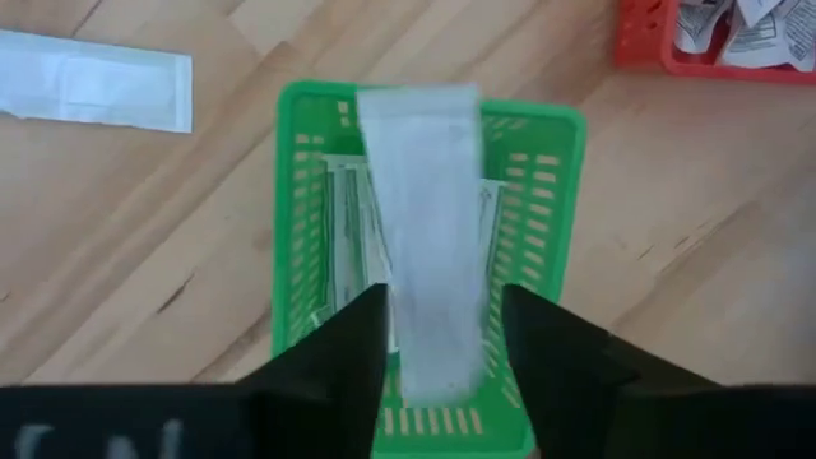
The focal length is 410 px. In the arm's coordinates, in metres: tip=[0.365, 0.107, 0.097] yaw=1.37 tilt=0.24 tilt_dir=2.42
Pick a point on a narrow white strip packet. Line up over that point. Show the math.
Narrow white strip packet: pixel (72, 80)
Where the gripper would land: (432, 279)
Gap right in the image ≈ -0.146 m
Gap up in the image ≈ 0.074 m
Image right, in the arm's axes = (cos(yaw), sin(yaw)) = (cos(1.37), sin(1.37)) = (0.199, 0.980)
Image up, in the arm's axes = (-sin(yaw), cos(yaw)) = (-0.980, 0.199)
Move = gap right × image right + gap up × image up = -0.146 × (0.199, 0.980) + 0.074 × (-0.980, 0.199) = (-0.102, -0.128) m
Target = tip + move = (0.365, 0.107) + (-0.102, -0.128) = (0.263, -0.021) m
Distance to move = √((-0.102)² + (-0.128)²) = 0.164 m
Lined up to begin with (within 0.02 m)? 0.164 ≥ 0.02, so no
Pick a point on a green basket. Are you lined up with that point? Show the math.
Green basket: pixel (533, 133)
Where the gripper would land: (432, 279)
Gap right in the image ≈ 0.048 m
Gap up in the image ≈ 0.051 m
Image right, in the arm's axes = (cos(yaw), sin(yaw)) = (cos(1.37), sin(1.37)) = (0.199, 0.980)
Image up, in the arm's axes = (-sin(yaw), cos(yaw)) = (-0.980, 0.199)
Move = gap right × image right + gap up × image up = 0.048 × (0.199, 0.980) + 0.051 × (-0.980, 0.199) = (-0.040, 0.057) m
Target = tip + move = (0.365, 0.107) + (-0.040, 0.057) = (0.325, 0.164) m
Distance to move = √((-0.040)² + 0.057²) = 0.070 m
Lined up (within 0.02 m)? 0.070 ≥ 0.02, so no
